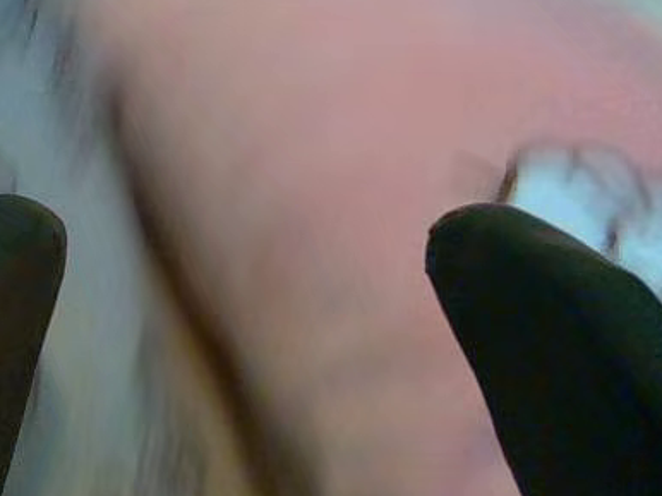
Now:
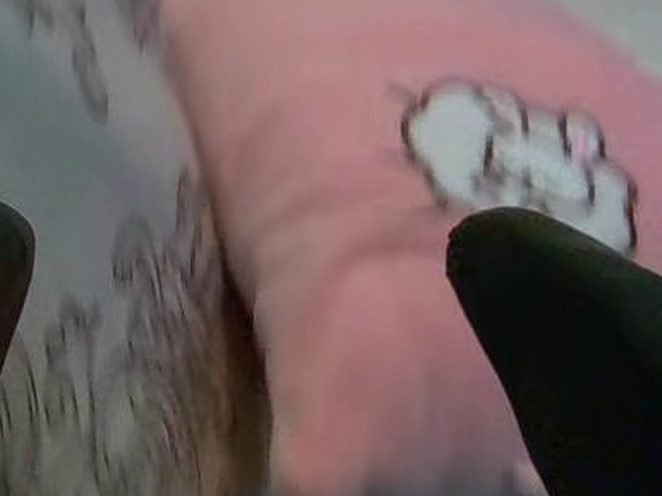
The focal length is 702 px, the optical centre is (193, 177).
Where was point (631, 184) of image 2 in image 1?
out of view
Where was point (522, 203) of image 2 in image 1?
out of view
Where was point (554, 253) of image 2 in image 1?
on the gripper
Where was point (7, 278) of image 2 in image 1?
on the gripper
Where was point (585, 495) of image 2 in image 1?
on the gripper
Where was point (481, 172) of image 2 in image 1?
hidden
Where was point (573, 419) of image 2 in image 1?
on the gripper
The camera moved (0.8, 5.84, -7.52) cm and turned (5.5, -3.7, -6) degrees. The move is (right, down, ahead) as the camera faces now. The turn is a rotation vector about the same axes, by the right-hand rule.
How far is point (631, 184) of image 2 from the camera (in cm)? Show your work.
In image 1: out of view, so can't triangulate
Depth by eye ≈ 23.0 cm
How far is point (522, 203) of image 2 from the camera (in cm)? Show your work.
In image 1: out of view, so can't triangulate
Depth by eye ≈ 22.1 cm
